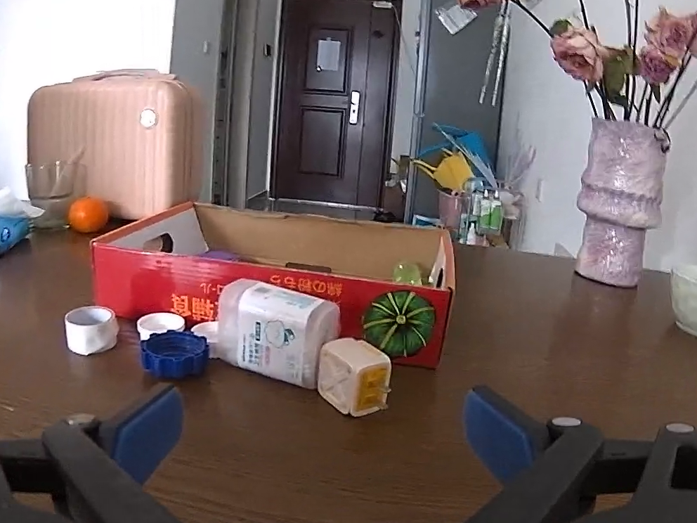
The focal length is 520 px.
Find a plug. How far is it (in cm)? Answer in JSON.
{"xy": [354, 375], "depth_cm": 33.4}
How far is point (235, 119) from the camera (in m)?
4.180
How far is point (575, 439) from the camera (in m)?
0.082
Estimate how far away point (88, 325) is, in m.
0.389
